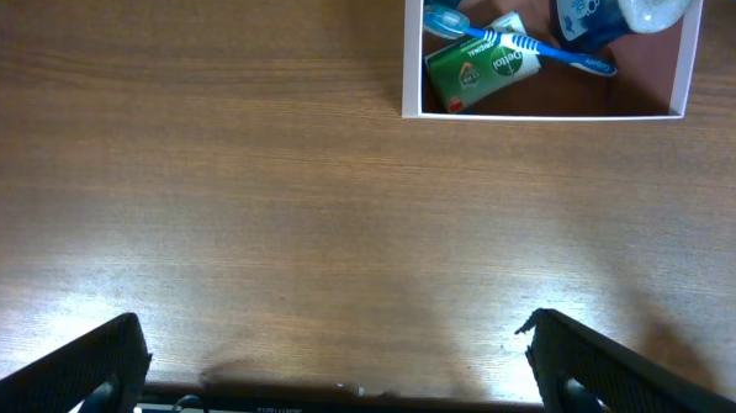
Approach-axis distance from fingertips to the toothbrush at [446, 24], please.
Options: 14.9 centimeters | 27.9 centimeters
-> 27.9 centimeters
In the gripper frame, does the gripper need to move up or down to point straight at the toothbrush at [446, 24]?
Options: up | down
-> up
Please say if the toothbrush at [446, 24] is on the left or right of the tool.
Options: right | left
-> right
